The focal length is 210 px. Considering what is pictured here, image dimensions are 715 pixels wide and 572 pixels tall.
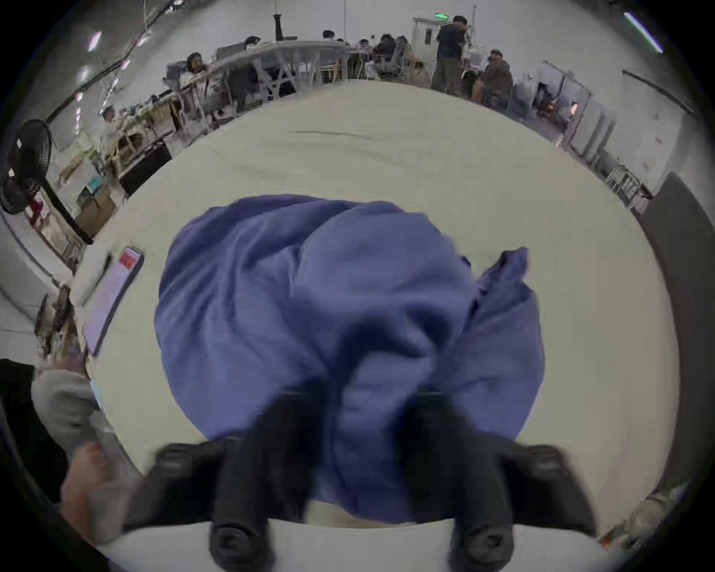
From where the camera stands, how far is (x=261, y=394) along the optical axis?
0.14 m

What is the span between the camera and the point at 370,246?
164mm

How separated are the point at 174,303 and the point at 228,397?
0.11 m

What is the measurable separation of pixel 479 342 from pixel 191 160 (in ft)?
1.93

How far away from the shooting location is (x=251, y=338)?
154 mm

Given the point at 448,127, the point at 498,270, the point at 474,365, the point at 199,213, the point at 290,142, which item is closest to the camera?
the point at 474,365

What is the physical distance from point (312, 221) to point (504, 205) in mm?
260

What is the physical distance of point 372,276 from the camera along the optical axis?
0.16 m

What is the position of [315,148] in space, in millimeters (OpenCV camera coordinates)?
(-68, -222, 291)

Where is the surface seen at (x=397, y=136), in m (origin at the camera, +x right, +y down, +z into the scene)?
(0.073, -0.280, 0.326)

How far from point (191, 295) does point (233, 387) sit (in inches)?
3.99

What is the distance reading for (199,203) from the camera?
0.23m

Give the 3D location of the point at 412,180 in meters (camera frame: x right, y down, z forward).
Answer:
(0.070, -0.138, 0.247)

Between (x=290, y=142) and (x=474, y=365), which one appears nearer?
(x=474, y=365)

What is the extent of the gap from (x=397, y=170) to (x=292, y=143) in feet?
0.65

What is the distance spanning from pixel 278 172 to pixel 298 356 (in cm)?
24.3

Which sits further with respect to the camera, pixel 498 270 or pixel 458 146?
pixel 458 146

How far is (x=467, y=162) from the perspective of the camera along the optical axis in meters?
0.29

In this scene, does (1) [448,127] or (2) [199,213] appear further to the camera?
(1) [448,127]

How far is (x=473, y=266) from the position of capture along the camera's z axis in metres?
0.18

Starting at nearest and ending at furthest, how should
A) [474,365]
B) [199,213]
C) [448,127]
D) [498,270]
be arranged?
[474,365] < [498,270] < [199,213] < [448,127]

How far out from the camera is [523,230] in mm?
216

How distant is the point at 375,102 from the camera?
46.9 cm
